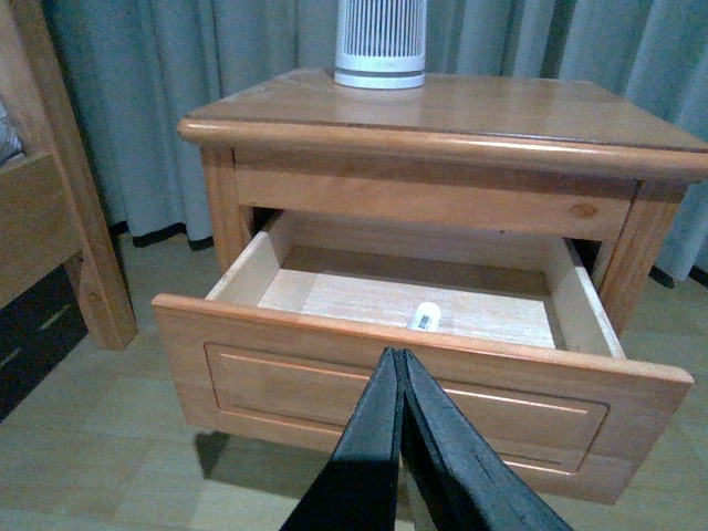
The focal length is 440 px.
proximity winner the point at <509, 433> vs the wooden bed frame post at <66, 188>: point at <509, 433>
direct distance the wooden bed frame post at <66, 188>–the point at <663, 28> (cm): 110
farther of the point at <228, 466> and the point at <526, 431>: point at <228, 466>
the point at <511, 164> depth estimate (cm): 39
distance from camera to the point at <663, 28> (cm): 83
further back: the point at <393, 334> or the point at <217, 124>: point at <217, 124>
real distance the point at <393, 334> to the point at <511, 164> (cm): 20
